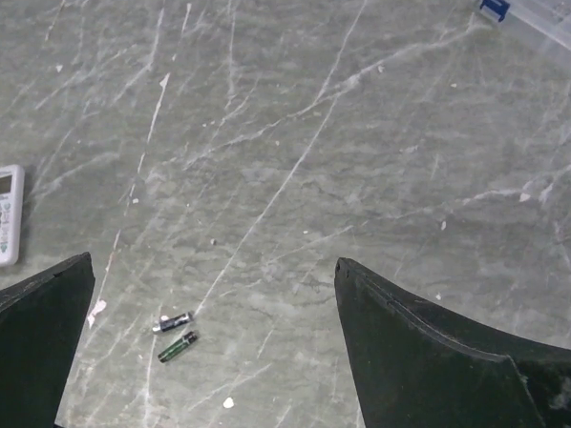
left or right to line up w/ the dark blackish-green cylindrical battery at [176, 348]? Answer: left
How far does the camera sit from the dark blackish-green cylindrical battery at [176, 348], in meters? Round it. Answer: about 0.42 metres
